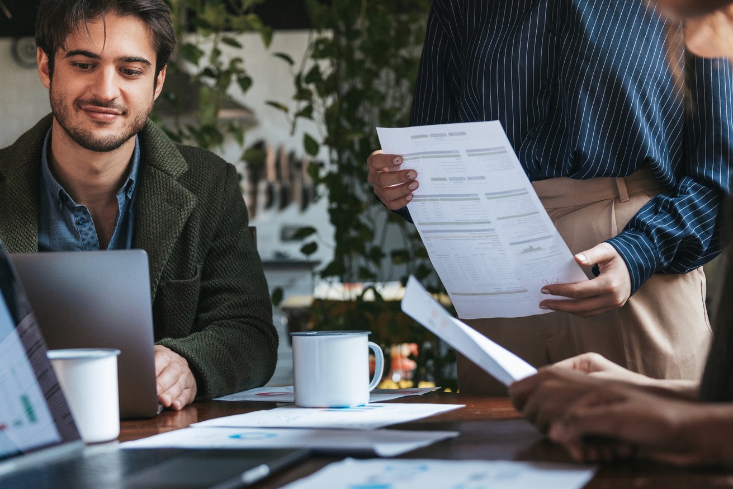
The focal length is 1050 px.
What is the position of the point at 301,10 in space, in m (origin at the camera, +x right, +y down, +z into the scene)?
(-0.41, -1.46, 6.61)

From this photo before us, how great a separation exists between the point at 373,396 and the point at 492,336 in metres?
0.43

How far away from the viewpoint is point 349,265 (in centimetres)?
299

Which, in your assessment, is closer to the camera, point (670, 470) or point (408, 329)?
point (670, 470)

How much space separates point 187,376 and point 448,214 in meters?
0.45

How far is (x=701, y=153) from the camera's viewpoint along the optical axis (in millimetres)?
1777

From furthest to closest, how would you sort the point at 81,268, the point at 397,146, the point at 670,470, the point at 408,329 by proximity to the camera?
1. the point at 408,329
2. the point at 397,146
3. the point at 81,268
4. the point at 670,470

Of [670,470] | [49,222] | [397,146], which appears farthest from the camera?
[49,222]

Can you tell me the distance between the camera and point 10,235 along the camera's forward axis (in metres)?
1.81

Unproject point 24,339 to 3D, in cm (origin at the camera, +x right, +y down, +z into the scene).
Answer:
(-33, 9, 101)

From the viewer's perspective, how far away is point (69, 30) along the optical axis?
6.67ft

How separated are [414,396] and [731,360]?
23.3 inches

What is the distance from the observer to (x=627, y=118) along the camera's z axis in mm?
1778

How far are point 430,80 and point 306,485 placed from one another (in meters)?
1.30

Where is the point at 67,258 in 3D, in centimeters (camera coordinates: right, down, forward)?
(-37, 2, 129)

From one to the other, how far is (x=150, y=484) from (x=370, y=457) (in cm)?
23

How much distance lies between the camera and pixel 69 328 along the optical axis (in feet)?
4.30

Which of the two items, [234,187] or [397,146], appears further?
[234,187]

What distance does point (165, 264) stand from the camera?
1.84m

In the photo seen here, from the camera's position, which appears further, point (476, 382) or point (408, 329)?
point (408, 329)

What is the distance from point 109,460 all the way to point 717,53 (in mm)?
839

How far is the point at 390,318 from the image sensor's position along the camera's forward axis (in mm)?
2862

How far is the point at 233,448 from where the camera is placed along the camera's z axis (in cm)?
101
